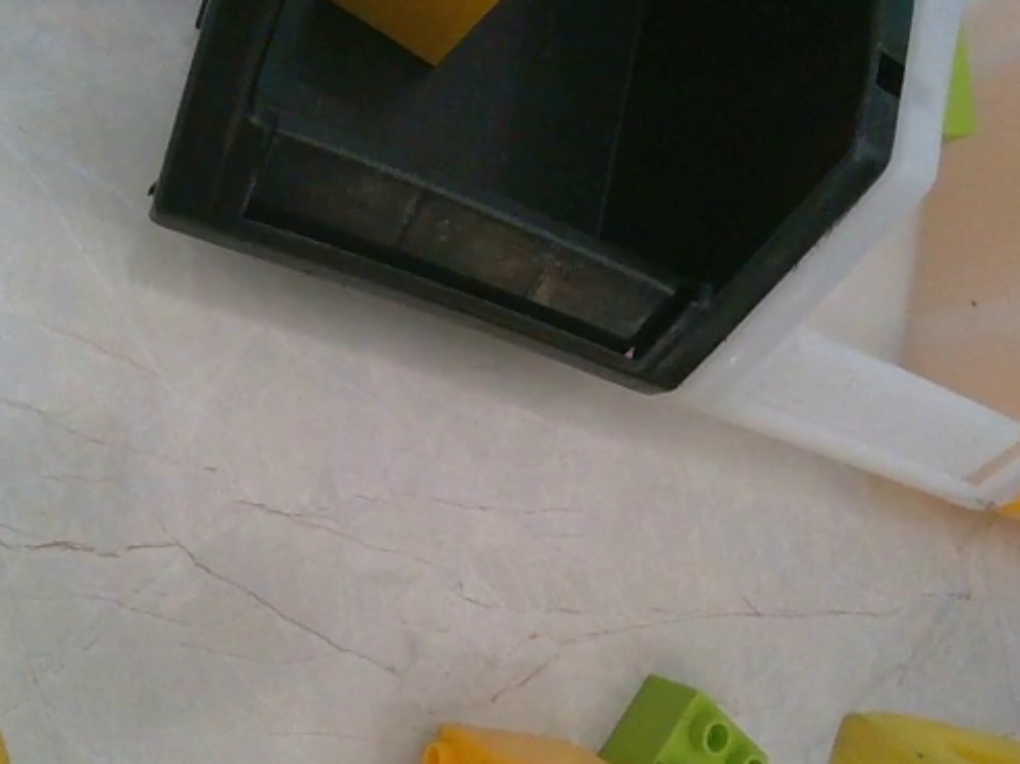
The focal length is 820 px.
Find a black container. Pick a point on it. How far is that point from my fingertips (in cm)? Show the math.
Where the fingertips would meet: at (417, 759), depth ≈ 9.3 cm
Black container: at (660, 119), depth ≈ 20.3 cm
Forward = object depth - fingertip depth = 20.3 - 9.3 = 11.0 cm
Right of the fingertips ≈ 6.2 cm
Down from the fingertips ≈ -11.8 cm
Distance = sqrt(forward^2 + right^2 + down^2) = sqrt(11.0^2 + 6.2^2 + (-11.8)^2) = 17.3 cm
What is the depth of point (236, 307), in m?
0.179
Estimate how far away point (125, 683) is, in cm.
16.9
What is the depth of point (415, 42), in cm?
19.1
